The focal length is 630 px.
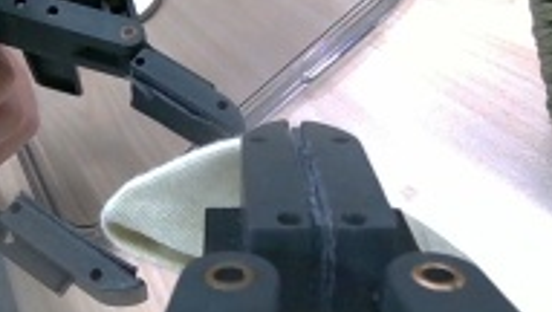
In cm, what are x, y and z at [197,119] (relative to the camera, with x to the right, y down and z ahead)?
(-2.3, -1.0, 17.9)

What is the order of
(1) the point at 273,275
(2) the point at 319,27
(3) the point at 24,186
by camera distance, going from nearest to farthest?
(1) the point at 273,275 → (2) the point at 319,27 → (3) the point at 24,186

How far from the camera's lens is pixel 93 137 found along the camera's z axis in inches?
12.38

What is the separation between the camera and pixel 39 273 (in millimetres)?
160

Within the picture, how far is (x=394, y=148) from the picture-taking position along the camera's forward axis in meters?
0.234

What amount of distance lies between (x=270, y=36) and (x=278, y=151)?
0.207 m

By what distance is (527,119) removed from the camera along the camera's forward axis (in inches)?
8.54

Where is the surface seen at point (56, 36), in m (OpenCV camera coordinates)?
(-0.065, -0.036, 0.181)

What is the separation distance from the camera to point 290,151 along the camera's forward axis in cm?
10.4

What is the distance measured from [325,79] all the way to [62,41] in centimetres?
12.1

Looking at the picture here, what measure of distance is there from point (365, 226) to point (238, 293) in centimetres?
2.2

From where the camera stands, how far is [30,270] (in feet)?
0.527

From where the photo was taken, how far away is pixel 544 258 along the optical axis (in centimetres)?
18.7

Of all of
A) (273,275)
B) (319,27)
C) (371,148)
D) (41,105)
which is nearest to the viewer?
(273,275)

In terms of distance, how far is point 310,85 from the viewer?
271 mm

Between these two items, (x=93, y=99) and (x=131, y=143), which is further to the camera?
(x=93, y=99)

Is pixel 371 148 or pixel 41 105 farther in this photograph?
pixel 41 105

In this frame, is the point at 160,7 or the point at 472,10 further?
the point at 160,7

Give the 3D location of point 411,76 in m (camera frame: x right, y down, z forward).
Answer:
(0.053, -0.031, 0.250)

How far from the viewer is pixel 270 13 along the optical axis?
312 mm

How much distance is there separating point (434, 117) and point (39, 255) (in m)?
0.147

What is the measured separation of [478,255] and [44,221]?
0.127 meters
